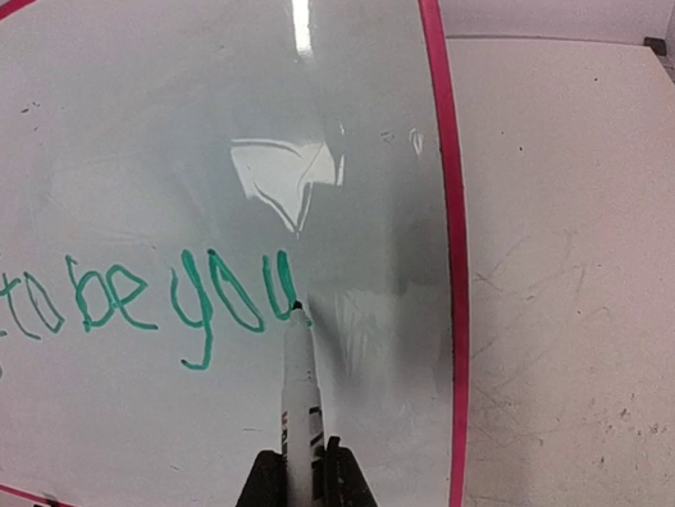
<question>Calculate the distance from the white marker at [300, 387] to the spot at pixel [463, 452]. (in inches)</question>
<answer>3.9 inches</answer>
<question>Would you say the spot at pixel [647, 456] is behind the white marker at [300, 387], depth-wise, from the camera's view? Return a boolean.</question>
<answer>true</answer>
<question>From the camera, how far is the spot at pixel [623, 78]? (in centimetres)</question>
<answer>37.9 centimetres</answer>
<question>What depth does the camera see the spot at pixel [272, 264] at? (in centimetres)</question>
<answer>14.7 centimetres</answer>
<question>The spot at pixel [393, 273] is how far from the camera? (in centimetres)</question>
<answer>14.4 centimetres</answer>
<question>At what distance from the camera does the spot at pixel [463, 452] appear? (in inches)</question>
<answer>6.6 inches</answer>
